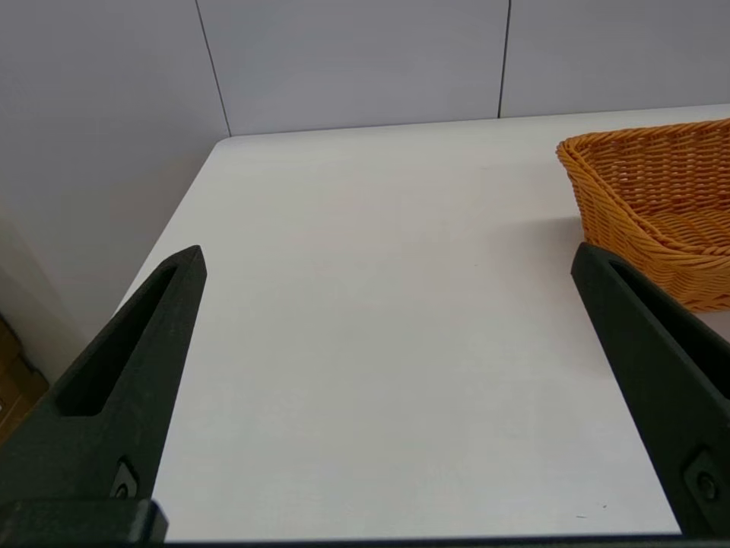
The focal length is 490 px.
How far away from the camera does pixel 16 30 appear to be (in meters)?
0.626

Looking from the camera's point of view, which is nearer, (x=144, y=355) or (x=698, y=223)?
(x=144, y=355)

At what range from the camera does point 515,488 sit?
0.953 feet

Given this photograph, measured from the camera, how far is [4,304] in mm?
996

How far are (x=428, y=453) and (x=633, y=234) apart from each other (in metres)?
0.206

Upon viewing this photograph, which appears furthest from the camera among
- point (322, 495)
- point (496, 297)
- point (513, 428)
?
point (496, 297)

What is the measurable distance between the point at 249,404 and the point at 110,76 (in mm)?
546

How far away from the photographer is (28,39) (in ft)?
2.077

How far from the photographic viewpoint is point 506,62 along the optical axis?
645mm

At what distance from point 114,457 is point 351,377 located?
0.969 ft

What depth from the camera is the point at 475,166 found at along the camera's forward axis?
594mm

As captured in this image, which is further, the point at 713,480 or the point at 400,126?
the point at 400,126

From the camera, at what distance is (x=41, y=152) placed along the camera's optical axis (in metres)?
0.742

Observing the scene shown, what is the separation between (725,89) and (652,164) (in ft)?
1.139

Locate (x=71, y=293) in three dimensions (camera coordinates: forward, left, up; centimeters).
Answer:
(93.7, 56.9, -3.8)

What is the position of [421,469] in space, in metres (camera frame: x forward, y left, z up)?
(0.303, -0.035, -0.122)

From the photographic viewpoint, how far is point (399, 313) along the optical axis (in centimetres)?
41.0

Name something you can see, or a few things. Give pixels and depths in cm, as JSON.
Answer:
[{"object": "orange basket", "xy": [710, 191], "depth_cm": 46.8}]
